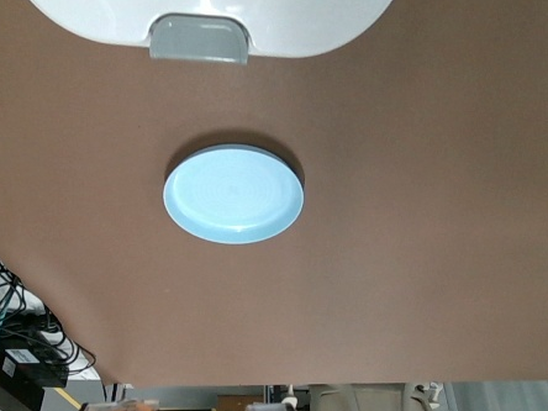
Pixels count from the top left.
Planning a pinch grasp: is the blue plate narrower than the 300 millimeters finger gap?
yes
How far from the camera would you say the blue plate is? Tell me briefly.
Roughly 649 millimeters.
